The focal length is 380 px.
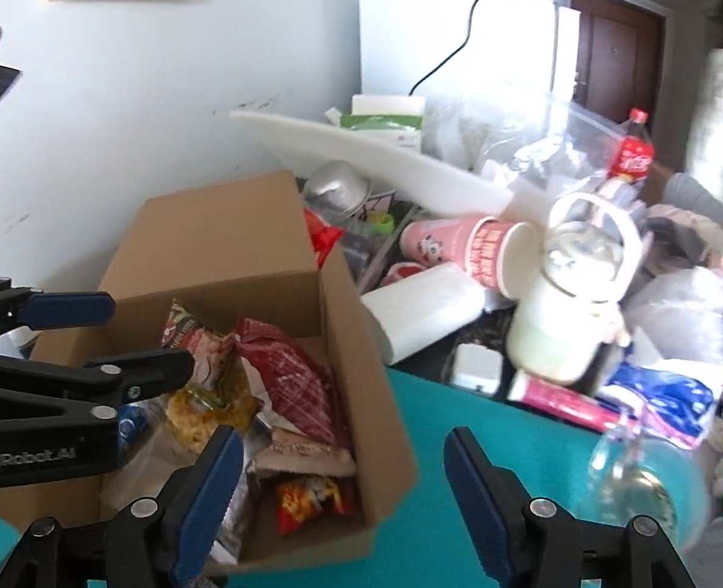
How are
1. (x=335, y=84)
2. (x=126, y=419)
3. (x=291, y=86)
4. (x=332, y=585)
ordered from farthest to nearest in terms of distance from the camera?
(x=335, y=84) → (x=291, y=86) → (x=126, y=419) → (x=332, y=585)

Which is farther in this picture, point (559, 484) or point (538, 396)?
point (538, 396)

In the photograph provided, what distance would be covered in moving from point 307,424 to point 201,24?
631mm

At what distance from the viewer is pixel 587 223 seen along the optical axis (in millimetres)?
306

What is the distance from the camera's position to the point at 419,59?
75.0 cm

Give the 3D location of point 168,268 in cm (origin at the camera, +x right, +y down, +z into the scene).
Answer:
(-19.2, -2.9, 34.3)

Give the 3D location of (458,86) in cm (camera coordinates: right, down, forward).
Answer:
(22.2, -47.8, 75.1)

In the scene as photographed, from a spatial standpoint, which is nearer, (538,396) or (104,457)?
(104,457)

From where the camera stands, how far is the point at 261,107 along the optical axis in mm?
681

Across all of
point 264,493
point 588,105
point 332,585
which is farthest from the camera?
point 588,105

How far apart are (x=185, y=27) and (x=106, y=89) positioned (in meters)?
0.175

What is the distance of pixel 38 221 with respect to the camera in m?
0.345

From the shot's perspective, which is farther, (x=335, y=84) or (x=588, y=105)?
(x=588, y=105)

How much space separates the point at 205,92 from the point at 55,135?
0.919ft

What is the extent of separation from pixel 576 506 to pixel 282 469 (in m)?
0.241

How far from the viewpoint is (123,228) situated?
0.481 meters

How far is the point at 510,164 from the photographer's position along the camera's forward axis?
1.488ft

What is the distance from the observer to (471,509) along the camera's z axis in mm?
81

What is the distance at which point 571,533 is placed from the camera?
59 millimetres

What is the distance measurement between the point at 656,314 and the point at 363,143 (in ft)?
1.214

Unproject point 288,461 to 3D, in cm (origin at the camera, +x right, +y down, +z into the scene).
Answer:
(-4.8, 11.0, 22.9)

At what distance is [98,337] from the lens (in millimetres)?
305

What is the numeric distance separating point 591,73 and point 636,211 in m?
3.303
